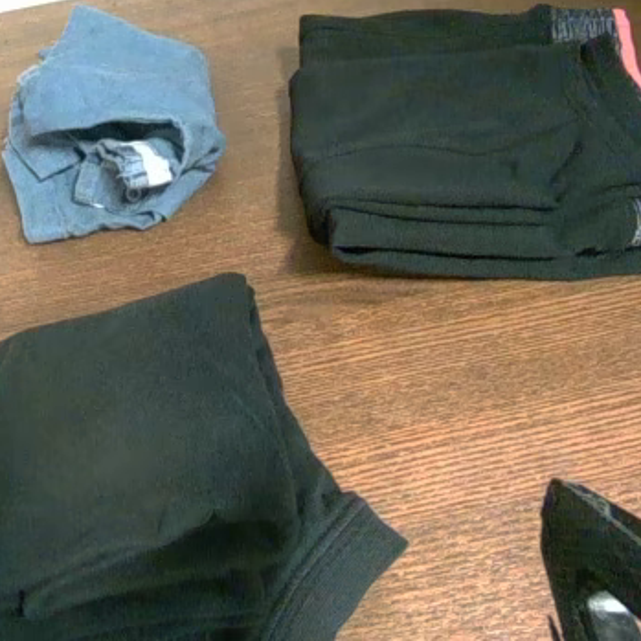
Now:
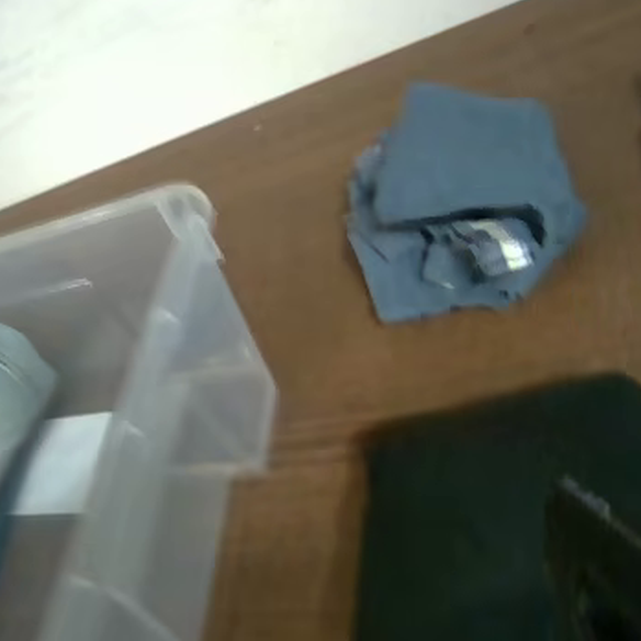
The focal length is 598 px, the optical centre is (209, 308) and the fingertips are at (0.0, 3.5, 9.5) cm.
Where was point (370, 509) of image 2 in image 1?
out of view
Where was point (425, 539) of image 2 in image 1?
[29, 441]
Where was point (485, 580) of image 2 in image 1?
[84, 471]
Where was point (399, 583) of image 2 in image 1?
out of view
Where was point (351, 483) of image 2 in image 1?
out of view
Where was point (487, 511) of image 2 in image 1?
[96, 404]
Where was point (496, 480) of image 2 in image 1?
[110, 374]
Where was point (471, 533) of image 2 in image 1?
[76, 427]
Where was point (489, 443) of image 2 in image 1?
[109, 341]
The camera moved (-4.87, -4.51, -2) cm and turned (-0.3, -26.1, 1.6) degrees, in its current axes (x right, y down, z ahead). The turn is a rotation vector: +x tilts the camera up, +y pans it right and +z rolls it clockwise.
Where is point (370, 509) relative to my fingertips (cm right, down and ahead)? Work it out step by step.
Same point in image 1: out of view, so can't triangulate
Depth by eye ~ 26.0 cm
Right of the camera = (x - centre x) * depth / focal length = (370 - 209) * 26.0 / 598 = 7.0 cm
Down from the camera = (y - centre y) * depth / focal length = (509 - 308) * 26.0 / 598 = 8.7 cm
Offset = (right, down, depth) - fingertips = (7.0, 8.7, 26.0) - (0.0, 3.5, 9.5) = (7.0, 5.2, 16.5) cm
If I closed now, would that point be between the fingertips? no
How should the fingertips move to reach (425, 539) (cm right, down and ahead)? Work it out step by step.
Same point in image 1: (29, 441)
Lens distortion: small
Corrected for the turn = (29, 441) rotated by (0.3, 26.1, -1.6) degrees = (311, 435)
Disparity in x = 311 - 425 = -114 px
Pixels from centre = 311 - 209 = 102 px
Depth = (focal length * move right - pixels from centre * move ahead) / disparity = (598 * (-4.87) - 102 * (-2)) / (-114) = (-2912.26 - (-204)) / (-114) = -2708.26 / (-114) = 23.8 cm
Right of the camera = (x - centre x) * depth / focal length = (425 - 209) * 23.8 / 598 = 8.6 cm
Down from the camera = (y - centre y) * depth / focal length = (539 - 308) * 23.8 / 598 = 9.2 cm
Offset = (right, down, depth) - fingertips = (8.6, 9.2, 23.8) - (0.0, 3.5, 9.5) = (8.6, 5.7, 14.3) cm
If I closed now, would that point be between the fingertips? no
